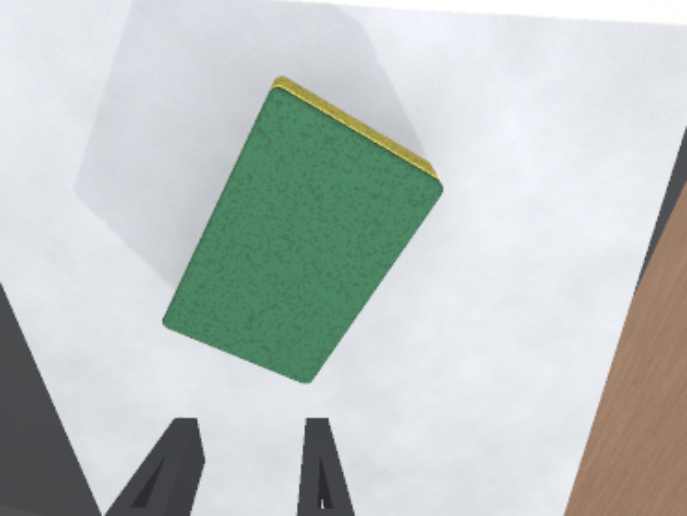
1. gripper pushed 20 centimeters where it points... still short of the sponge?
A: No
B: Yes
A
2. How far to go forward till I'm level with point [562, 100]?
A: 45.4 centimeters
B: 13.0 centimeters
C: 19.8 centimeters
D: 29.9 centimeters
B
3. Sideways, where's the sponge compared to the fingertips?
0.2 centimeters right
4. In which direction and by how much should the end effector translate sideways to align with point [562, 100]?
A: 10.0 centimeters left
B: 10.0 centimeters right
B
